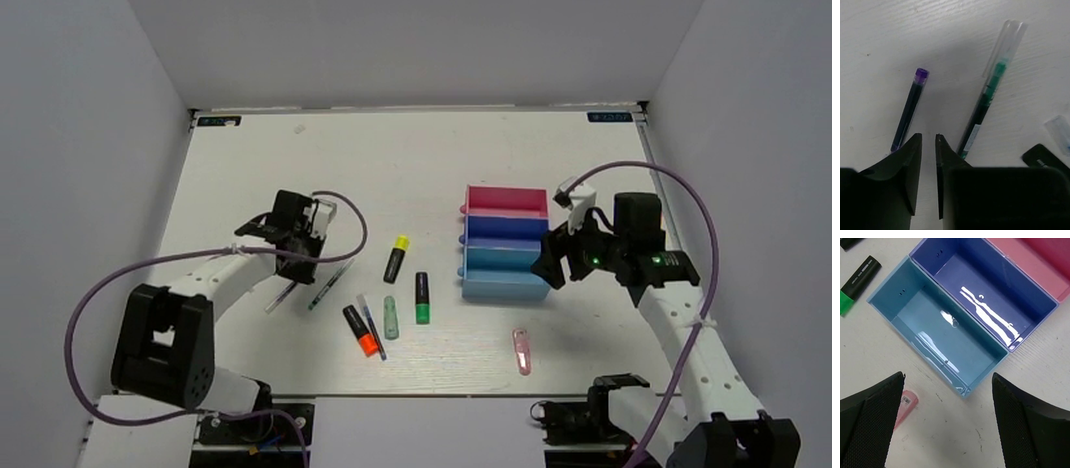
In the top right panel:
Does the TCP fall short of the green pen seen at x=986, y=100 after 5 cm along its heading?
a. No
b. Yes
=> a.
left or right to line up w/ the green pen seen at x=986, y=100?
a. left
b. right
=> b.
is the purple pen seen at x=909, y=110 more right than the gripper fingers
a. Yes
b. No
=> b.
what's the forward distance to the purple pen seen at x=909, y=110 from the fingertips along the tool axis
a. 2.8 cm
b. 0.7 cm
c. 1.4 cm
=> a.
